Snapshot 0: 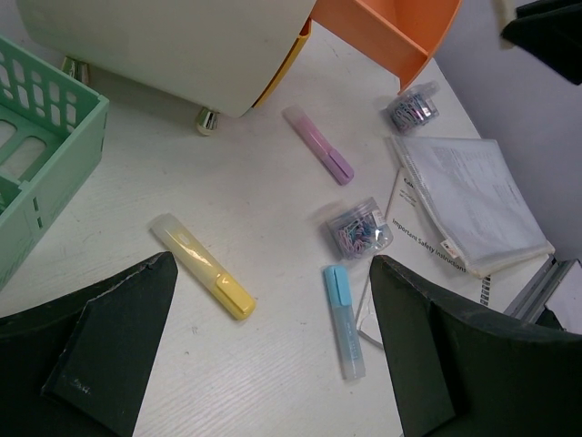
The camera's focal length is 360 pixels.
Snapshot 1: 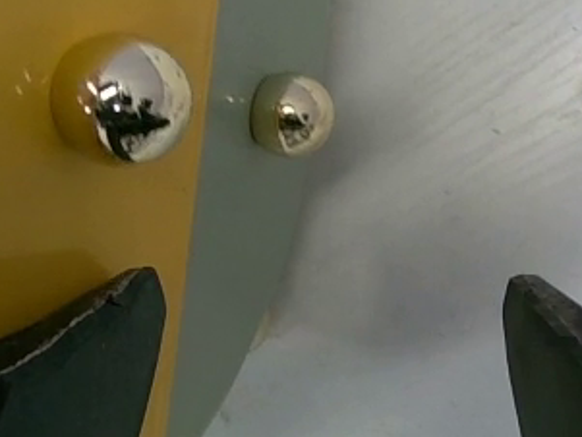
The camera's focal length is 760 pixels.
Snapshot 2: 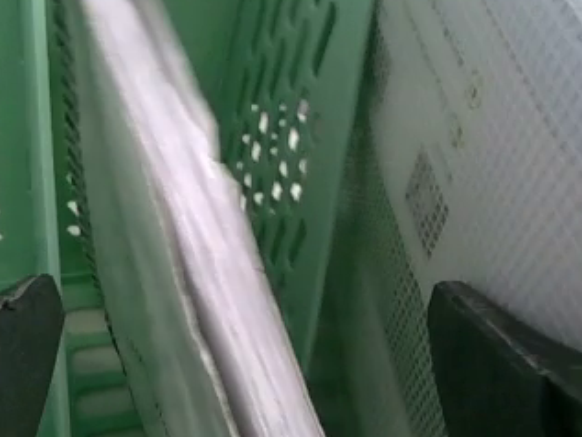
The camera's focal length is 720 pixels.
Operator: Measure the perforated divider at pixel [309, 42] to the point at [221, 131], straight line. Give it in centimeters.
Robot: Close to 10 cm.
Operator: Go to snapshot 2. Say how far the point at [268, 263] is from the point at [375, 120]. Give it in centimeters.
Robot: About 9 cm, straight-line.
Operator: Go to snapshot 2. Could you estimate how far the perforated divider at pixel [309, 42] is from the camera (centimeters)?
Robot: The perforated divider at pixel [309, 42] sits about 22 cm away.
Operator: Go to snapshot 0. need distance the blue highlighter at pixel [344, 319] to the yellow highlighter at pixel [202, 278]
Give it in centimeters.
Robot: They're about 16 cm apart.
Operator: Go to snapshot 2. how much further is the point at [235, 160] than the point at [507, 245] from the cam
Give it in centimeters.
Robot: Approximately 16 cm.
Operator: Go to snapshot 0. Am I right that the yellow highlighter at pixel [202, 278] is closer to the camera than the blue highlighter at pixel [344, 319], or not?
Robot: yes
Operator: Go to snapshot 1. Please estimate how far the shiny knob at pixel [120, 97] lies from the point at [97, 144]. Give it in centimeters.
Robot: Somewhere around 1 cm.
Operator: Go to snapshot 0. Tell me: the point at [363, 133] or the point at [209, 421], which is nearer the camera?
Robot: The point at [209, 421] sits closer.
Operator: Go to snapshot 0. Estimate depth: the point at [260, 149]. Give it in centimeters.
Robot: Approximately 41 cm.
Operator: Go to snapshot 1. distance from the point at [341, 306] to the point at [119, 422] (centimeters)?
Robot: Around 14 cm.
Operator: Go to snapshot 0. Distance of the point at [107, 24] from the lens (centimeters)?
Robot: Somewhere near 23 cm.
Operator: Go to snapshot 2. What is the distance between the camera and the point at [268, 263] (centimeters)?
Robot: Close to 27 cm.
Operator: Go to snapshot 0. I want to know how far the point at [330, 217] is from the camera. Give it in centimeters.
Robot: Roughly 43 cm.
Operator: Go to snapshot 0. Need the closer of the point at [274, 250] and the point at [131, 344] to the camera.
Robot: Going with the point at [131, 344].
